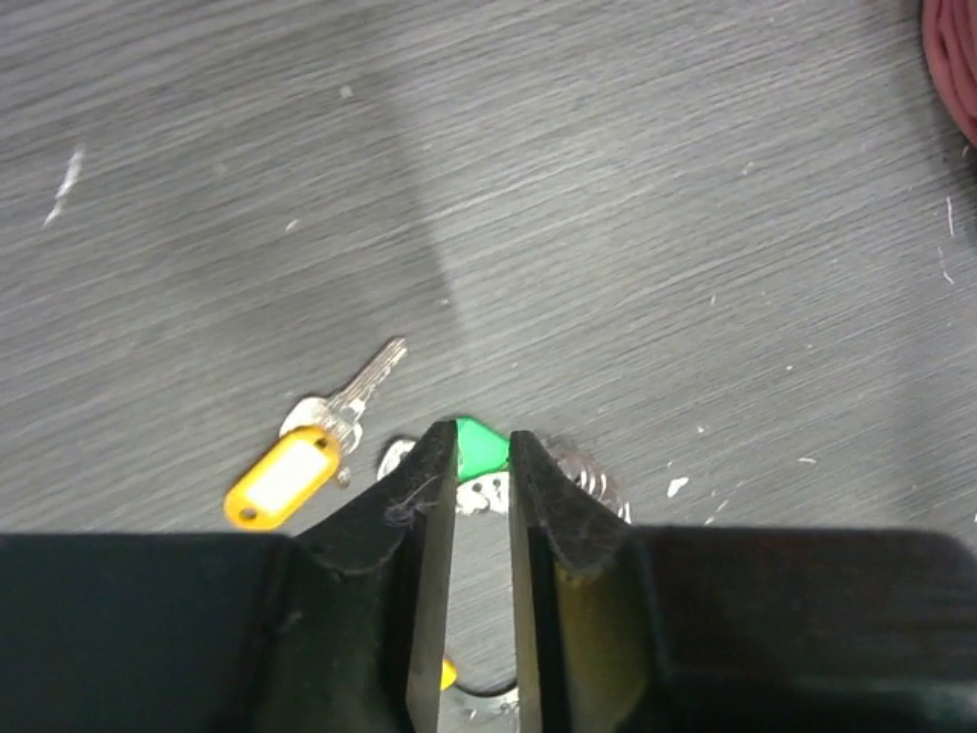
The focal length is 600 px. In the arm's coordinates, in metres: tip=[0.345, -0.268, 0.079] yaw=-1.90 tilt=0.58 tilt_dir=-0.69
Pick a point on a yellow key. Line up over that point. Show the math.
Yellow key: pixel (303, 458)
Where the gripper would land: (440, 356)
Offset right in the image ≈ -0.049 m
Offset up in the image ≈ -0.034 m
Image right, in the arm's axes = (cos(yaw), sin(yaw)) = (cos(-1.90), sin(-1.90)) = (-0.323, -0.946)
Image up, in the arm's axes = (-sin(yaw), cos(yaw)) = (0.946, -0.323)
Move = offset right * image right + offset up * image up = -0.049 * (-0.323, -0.946) + (-0.034) * (0.946, -0.323) = (-0.016, 0.057) m
New position = tip + move = (0.345, -0.268) + (-0.016, 0.057) = (0.329, -0.211) m
Length of the move = sqrt((-0.016)^2 + 0.057^2) = 0.059 m
Lined up to begin with (within 0.02 m)? 0.059 >= 0.02, so no
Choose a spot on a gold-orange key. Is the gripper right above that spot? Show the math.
Gold-orange key: pixel (321, 431)
Where the gripper would land: (440, 356)
Offset right in the image ≈ -0.042 m
Offset up in the image ≈ -0.024 m
Image right, in the arm's axes = (cos(yaw), sin(yaw)) = (cos(-1.90), sin(-1.90)) = (-0.323, -0.946)
Image up, in the arm's axes = (-sin(yaw), cos(yaw)) = (0.946, -0.323)
Move = offset right * image right + offset up * image up = -0.042 * (-0.323, -0.946) + (-0.024) * (0.946, -0.323) = (-0.009, 0.047) m
New position = tip + move = (0.345, -0.268) + (-0.009, 0.047) = (0.336, -0.221) m
Length of the move = sqrt((-0.009)^2 + 0.047^2) = 0.048 m
Lined up (within 0.02 m)? 0.048 >= 0.02, so no
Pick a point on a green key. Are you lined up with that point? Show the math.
Green key: pixel (483, 449)
Where the gripper would land: (440, 356)
Offset right in the image ≈ 0.016 m
Offset up in the image ≈ -0.037 m
Image right, in the arm's axes = (cos(yaw), sin(yaw)) = (cos(-1.90), sin(-1.90)) = (-0.323, -0.946)
Image up, in the arm's axes = (-sin(yaw), cos(yaw)) = (0.946, -0.323)
Move = offset right * image right + offset up * image up = 0.016 * (-0.323, -0.946) + (-0.037) * (0.946, -0.323) = (-0.040, -0.003) m
New position = tip + move = (0.345, -0.268) + (-0.040, -0.003) = (0.305, -0.271) m
Length of the move = sqrt((-0.040)^2 + (-0.003)^2) = 0.040 m
Lined up (within 0.02 m)? 0.040 >= 0.02, so no
